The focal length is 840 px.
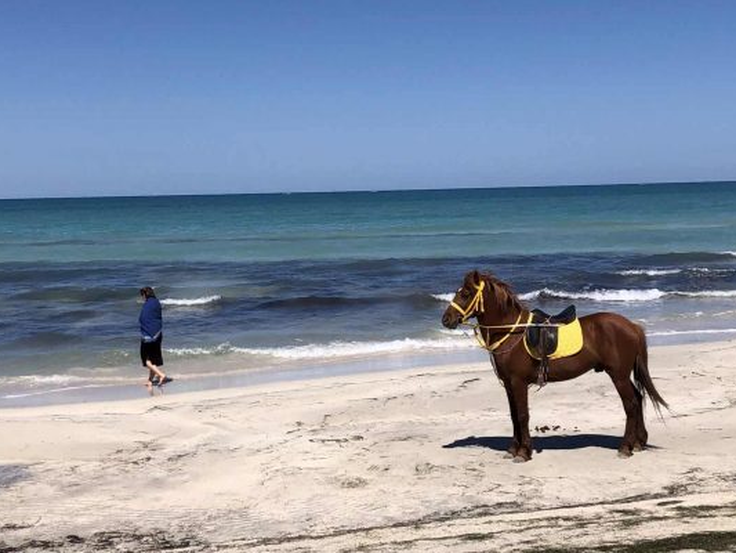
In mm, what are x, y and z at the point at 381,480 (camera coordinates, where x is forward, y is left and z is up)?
(8280, -136, -1998)

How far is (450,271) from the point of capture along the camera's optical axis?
32.4m

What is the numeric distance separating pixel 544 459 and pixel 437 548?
298cm

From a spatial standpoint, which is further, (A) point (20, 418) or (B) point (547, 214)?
(B) point (547, 214)

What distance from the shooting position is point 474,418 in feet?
35.5

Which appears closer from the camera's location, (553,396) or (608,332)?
(608,332)

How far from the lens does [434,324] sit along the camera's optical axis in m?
20.3

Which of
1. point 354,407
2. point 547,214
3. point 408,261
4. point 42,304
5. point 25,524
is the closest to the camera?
point 25,524

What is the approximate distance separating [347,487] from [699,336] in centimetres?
1161

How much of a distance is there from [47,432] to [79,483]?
2.20 m

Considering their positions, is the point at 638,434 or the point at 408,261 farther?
the point at 408,261

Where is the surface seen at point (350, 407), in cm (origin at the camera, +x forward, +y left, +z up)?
(1150, 24, -178)

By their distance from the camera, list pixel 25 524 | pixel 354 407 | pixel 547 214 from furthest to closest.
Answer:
pixel 547 214 → pixel 354 407 → pixel 25 524

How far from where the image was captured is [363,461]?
890 centimetres

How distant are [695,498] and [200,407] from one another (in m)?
6.96

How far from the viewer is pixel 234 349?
17513 millimetres

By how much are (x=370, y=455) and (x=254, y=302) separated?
16.4 metres

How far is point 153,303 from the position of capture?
14311 millimetres

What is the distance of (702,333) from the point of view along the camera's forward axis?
17.7m

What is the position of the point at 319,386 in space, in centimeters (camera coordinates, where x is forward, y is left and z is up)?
(1299, 74, -169)

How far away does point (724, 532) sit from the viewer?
5829 millimetres

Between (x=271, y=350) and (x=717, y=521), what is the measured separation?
12.0m

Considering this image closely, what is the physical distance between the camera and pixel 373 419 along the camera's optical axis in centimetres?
1094
